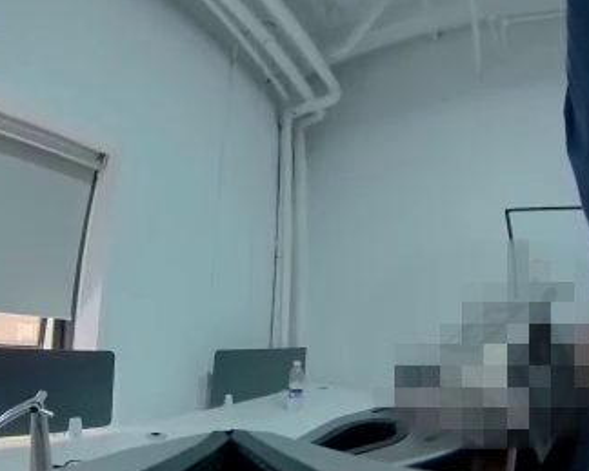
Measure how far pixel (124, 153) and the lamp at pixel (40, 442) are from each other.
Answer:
40 inches
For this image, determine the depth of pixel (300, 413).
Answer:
40 inches
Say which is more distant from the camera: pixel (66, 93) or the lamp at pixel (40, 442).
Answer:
pixel (66, 93)
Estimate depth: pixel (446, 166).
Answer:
72 inches
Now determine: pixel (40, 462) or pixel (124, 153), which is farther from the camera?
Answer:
pixel (124, 153)
